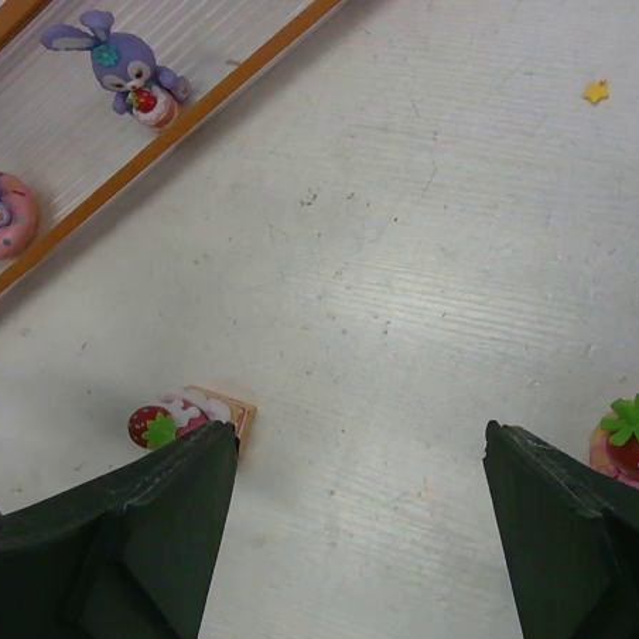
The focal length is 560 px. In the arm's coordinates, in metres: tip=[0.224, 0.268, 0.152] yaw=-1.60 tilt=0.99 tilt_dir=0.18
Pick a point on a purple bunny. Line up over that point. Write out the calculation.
Purple bunny: at (125, 62)
Going straight down, the gripper lands at: (440, 397)
Offset right in the picture ~ -0.174 m
Offset up in the picture ~ 0.191 m
Picture right, in the arm's axes = (cos(yaw), sin(yaw)) = (cos(-1.60), sin(-1.60)) = (-0.029, -1.000)
Picture up, in the arm's axes = (-sin(yaw), cos(yaw)) = (1.000, -0.029)
Move = offset right * picture right + offset up * picture up = -0.174 * (-0.029, -1.000) + 0.191 * (1.000, -0.029) = (0.196, 0.168) m
Goal = tip + move = (0.224, 0.268) + (0.196, 0.168) = (0.420, 0.436) m
Length of the move = sqrt(0.196**2 + 0.168**2) = 0.258 m
Lined up before moving (within 0.02 m)? 0.258 >= 0.02, so no
